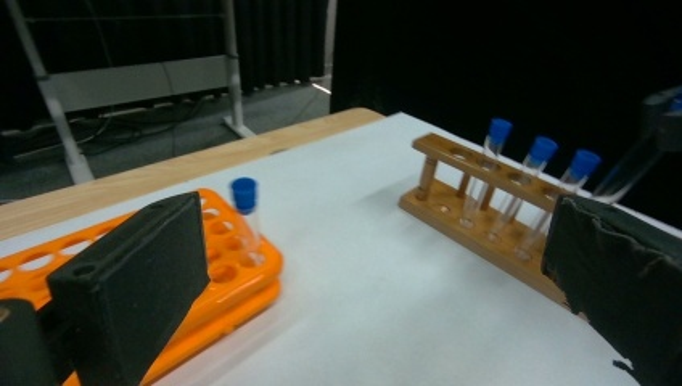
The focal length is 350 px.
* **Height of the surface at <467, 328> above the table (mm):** 0
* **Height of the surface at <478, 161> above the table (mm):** 85
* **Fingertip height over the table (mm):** 168
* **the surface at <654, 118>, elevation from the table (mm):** 172
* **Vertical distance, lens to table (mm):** 239
